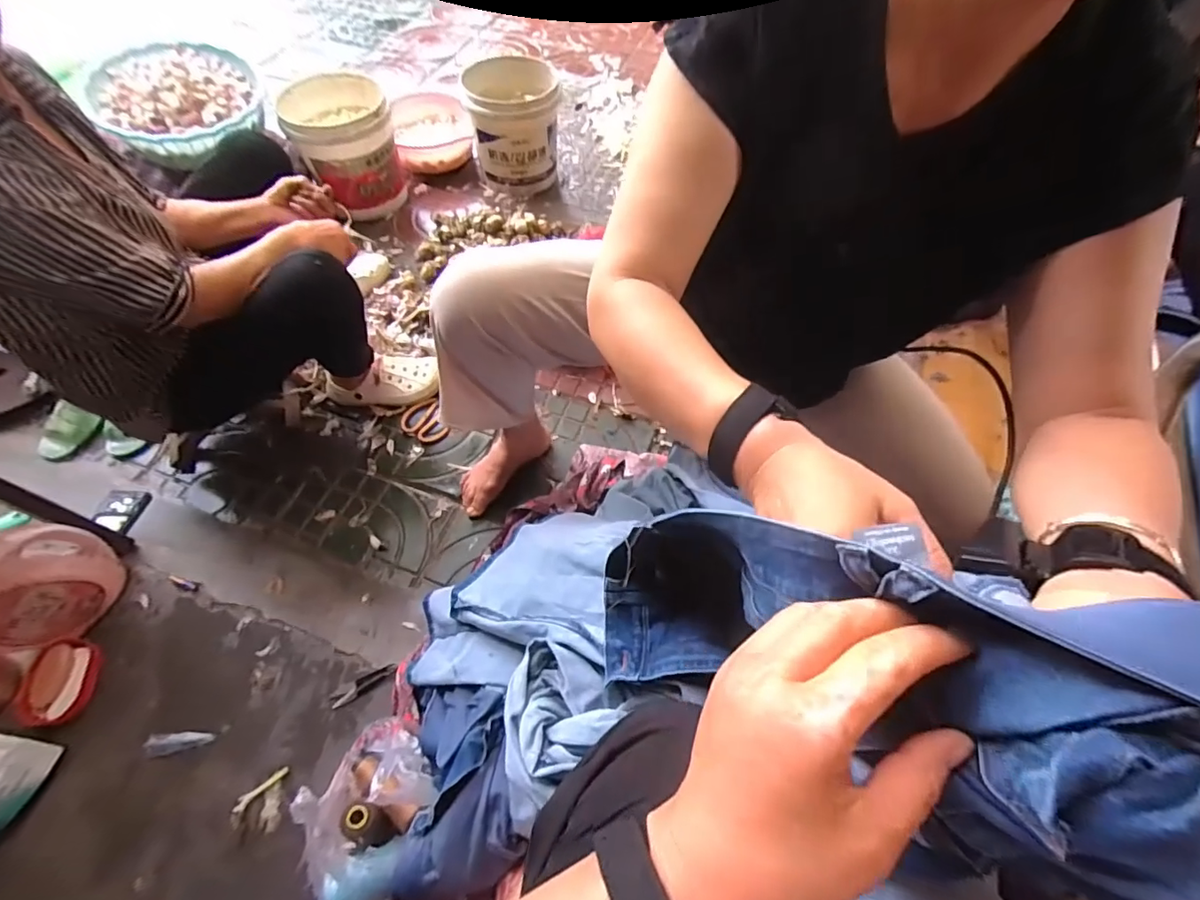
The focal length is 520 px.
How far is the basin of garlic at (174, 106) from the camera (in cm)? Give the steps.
Opposite edges: (82, 100), (263, 100)
Physical size ≈ 41.2 cm
Size in the image = 263 − 82 = 181 px
Depth = focal length × physical size / size in the image = 520 × 41.2 / 181 = 118.4 cm
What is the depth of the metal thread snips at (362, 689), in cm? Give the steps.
Opposite edges: (330, 706), (396, 664)
Physical size ≈ 12.0 cm
Size in the image = √((396 − 330)² + (706 − 664)²) = 78 px
Depth = focal length × physical size / size in the image = 520 × 12.0 / 78 = 80.0 cm
